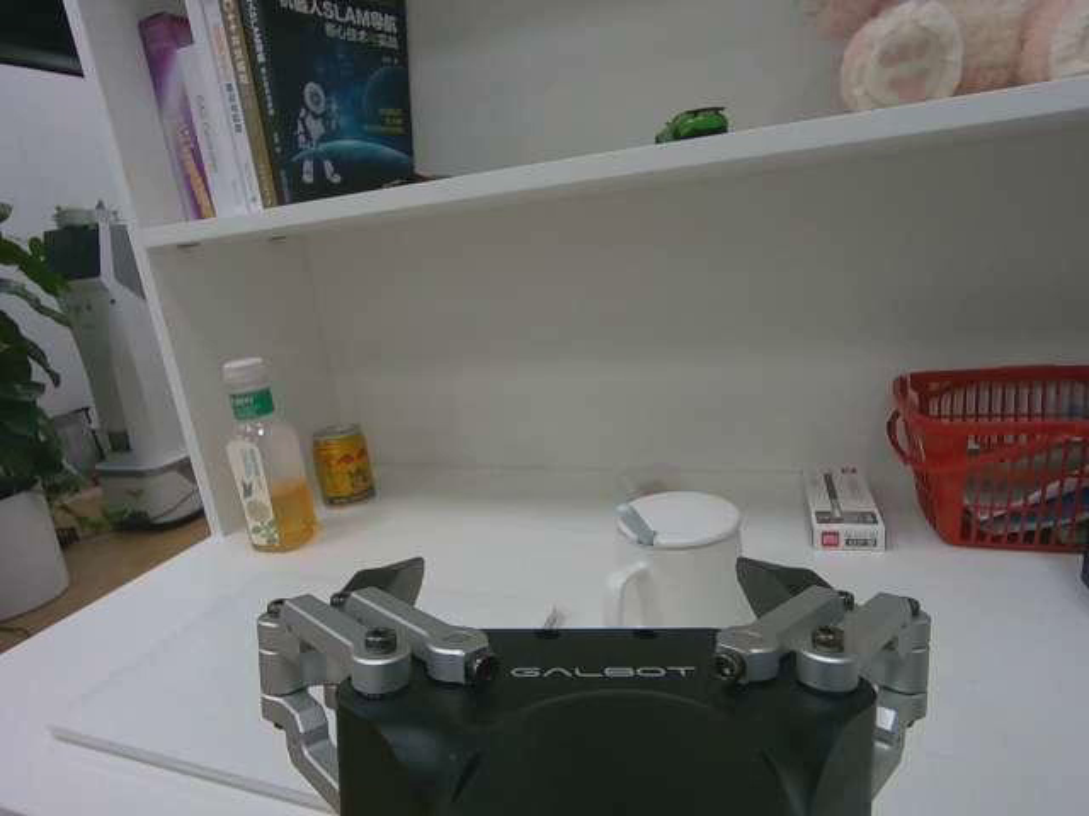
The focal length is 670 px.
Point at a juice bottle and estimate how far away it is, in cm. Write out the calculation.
Position in the image: (262, 451)
Opposite edges: (241, 358), (289, 550)
Apparent size = √((289 − 241)² + (550 − 358)²) = 198 px
True size ≈ 20.5 cm
Depth = focal length × true size ÷ apparent size = 670 × 20.5 ÷ 198 = 69.4 cm
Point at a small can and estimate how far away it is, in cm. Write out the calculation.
Position in the image: (342, 459)
Opposite edges: (335, 427), (351, 502)
Apparent size = √((351 − 335)² + (502 − 427)²) = 77 px
True size ≈ 9.2 cm
Depth = focal length × true size ÷ apparent size = 670 × 9.2 ÷ 77 = 80.1 cm
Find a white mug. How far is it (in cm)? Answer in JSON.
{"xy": [678, 539], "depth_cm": 42.5}
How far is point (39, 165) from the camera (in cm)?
382.5
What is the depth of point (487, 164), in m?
0.77
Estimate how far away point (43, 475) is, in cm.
228.0
